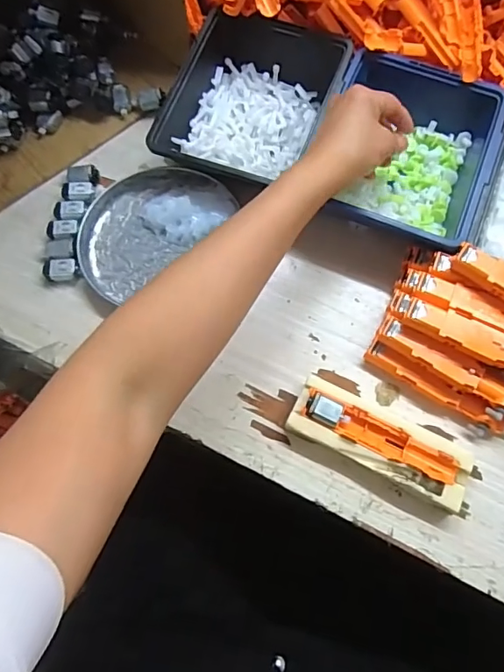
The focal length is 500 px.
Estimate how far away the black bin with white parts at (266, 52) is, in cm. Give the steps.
Edge pixels: (289, 24), (211, 174)
Physical size ≈ 16.0 cm
Apparent size = √((289 - 211)² + (174 - 24)²) = 169 px
Distance = focal length · physical size / apparent size = 500 · 16.0 / 169 = 47.3 cm
